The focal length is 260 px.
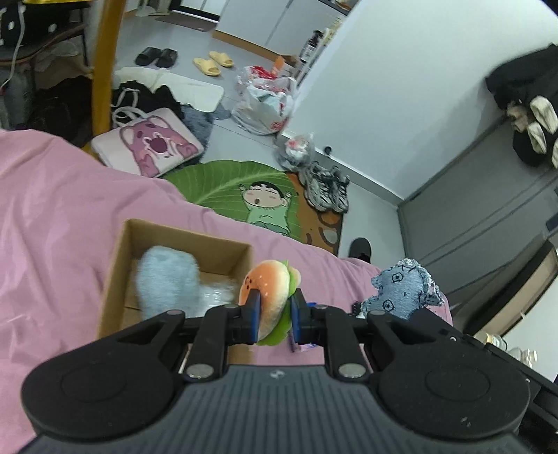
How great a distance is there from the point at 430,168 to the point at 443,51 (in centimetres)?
69.5

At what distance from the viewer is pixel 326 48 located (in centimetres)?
96.8

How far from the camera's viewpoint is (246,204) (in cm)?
100.3

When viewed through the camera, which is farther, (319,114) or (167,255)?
(319,114)

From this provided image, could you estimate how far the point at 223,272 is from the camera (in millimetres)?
344

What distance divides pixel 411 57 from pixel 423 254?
99.2 centimetres

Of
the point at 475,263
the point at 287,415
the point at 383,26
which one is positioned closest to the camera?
the point at 287,415

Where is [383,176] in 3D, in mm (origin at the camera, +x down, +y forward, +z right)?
(-330, 1381, 619)

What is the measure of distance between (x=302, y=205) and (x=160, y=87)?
2.806ft

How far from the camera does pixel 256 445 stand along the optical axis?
37 millimetres

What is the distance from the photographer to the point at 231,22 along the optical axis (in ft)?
5.220

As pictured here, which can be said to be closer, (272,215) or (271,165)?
(272,215)

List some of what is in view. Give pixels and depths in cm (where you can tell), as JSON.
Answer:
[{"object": "plush hamburger", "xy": [270, 297], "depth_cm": 13.0}, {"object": "fluffy light-blue soft toy", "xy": [163, 283], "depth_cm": 24.1}, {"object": "open cardboard box", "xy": [115, 279], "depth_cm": 22.5}, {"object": "green cartoon rug", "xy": [243, 188], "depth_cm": 103.7}, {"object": "pink cartoon bag", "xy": [150, 143], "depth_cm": 81.0}, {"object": "pink bedspread", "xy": [52, 209]}]

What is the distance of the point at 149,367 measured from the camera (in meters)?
0.056

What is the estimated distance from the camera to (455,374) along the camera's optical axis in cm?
4.8

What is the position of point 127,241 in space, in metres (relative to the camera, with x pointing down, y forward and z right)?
(0.009, 0.251, -0.162)

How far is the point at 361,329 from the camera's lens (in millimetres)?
91

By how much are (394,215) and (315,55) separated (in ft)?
3.378
